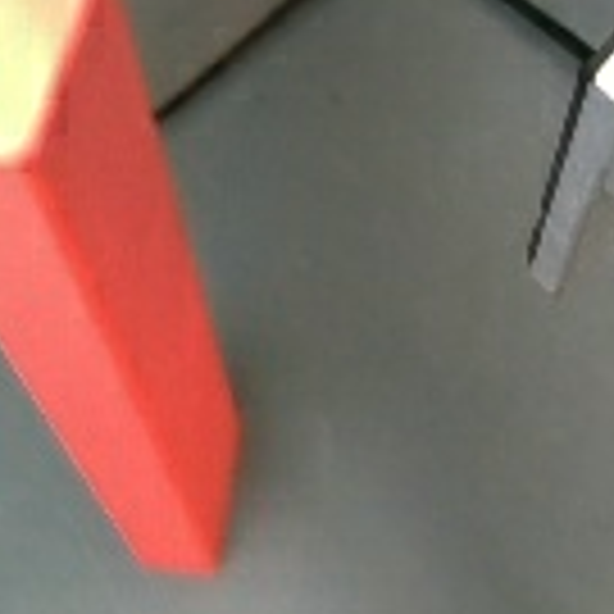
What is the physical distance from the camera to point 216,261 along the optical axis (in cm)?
28.1

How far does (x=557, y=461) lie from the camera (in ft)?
0.774

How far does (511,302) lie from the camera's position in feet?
0.859

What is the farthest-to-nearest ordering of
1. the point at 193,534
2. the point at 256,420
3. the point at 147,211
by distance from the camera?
1. the point at 256,420
2. the point at 193,534
3. the point at 147,211

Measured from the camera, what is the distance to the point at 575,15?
0.305m

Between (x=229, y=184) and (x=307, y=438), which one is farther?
(x=229, y=184)

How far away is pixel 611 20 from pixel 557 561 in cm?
17.7

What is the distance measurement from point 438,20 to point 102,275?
23.8 cm

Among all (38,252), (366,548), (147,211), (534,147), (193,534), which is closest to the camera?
(38,252)

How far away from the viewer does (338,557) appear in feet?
0.756

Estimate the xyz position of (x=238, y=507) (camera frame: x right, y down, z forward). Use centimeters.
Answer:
(-2.2, 4.9, 24.1)

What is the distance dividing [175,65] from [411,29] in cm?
11.0

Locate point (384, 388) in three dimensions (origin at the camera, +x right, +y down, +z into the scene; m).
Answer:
(0.027, 0.021, 0.252)

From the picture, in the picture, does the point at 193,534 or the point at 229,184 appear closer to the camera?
the point at 193,534

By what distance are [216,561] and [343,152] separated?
13.5 centimetres

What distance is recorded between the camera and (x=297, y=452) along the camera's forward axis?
24.6cm

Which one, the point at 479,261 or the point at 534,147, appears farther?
the point at 534,147

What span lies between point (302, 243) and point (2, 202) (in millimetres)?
174

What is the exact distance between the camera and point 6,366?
27.1cm

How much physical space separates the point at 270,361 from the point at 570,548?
11.1cm

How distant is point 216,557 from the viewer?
22.9cm

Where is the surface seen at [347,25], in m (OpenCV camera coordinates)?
(0.020, -0.101, 0.331)

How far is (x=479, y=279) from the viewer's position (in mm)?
267
